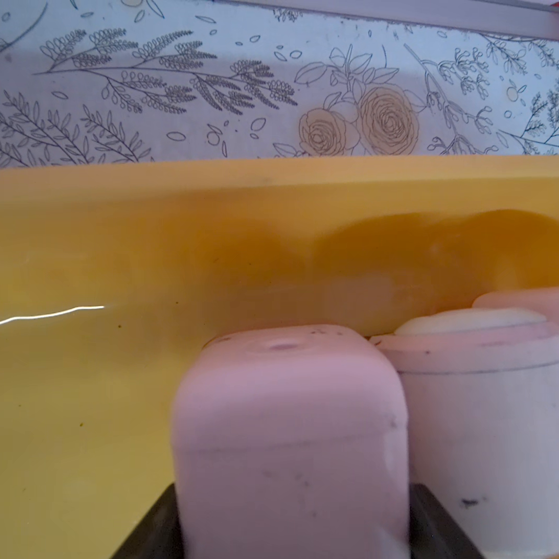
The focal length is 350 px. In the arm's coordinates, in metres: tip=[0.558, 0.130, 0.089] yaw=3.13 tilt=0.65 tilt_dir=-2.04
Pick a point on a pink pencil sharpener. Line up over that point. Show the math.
Pink pencil sharpener: at (293, 434)
Spot straight below the gripper: (293, 508)
Error right in the image ≈ -0.009 m
Error up in the image ≈ 0.024 m
Image right, in the arm's axes = (cos(yaw), sin(yaw)) = (cos(3.13), sin(3.13)) = (-1.000, 0.012)
Image up, in the arm's axes = (-sin(yaw), cos(yaw)) = (-0.012, -1.000)
Move = error right · image right + error up · image up = -0.009 · (-1.000, 0.012) + 0.024 · (-0.012, -1.000) = (0.009, -0.024) m
Target = tip + move = (0.558, 0.130) + (0.009, -0.024) = (0.567, 0.106) m
Length of the move = √(0.009² + (-0.024)²) = 0.026 m
Lined up before the move (within 0.02 m)? 0.026 ≥ 0.02, so no
